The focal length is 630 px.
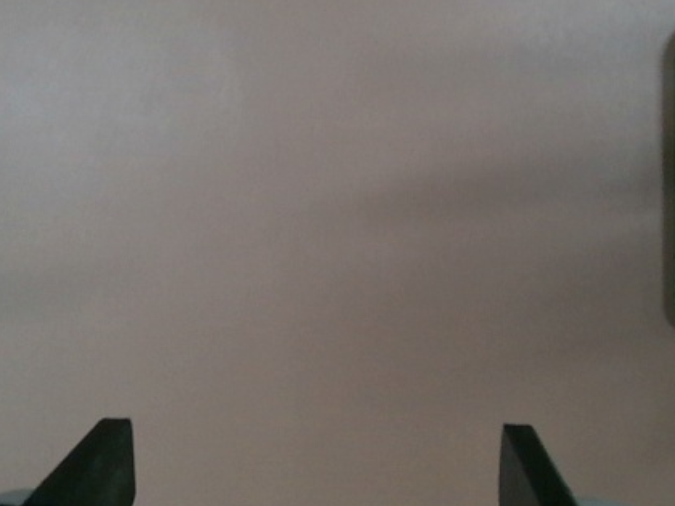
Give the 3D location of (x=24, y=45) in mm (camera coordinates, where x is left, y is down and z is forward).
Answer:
(224, -149, 443)

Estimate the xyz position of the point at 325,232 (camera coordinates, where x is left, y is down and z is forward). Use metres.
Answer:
(0.009, -0.017, 0.489)

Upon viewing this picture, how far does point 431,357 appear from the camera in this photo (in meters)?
0.52

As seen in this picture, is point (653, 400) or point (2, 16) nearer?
point (2, 16)

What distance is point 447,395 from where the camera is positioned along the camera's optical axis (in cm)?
53.0

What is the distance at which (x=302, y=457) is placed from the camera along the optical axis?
21.21 inches

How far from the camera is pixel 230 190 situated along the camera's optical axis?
18.79 inches

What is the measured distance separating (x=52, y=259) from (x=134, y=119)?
0.13 m

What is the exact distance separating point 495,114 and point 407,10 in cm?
10.3

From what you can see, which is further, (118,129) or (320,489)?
(320,489)

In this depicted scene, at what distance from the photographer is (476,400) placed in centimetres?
53.2

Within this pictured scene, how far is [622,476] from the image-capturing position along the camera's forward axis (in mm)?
558

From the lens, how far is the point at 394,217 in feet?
1.60

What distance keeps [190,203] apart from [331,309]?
0.14 metres

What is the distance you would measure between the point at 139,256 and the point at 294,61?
19.1cm

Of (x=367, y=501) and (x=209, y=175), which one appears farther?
(x=367, y=501)

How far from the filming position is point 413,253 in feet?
1.63

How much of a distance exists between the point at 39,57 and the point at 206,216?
164mm

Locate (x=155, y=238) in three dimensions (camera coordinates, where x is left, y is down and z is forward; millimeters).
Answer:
(140, -12, 485)

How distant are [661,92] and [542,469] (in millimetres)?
438

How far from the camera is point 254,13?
0.44 metres
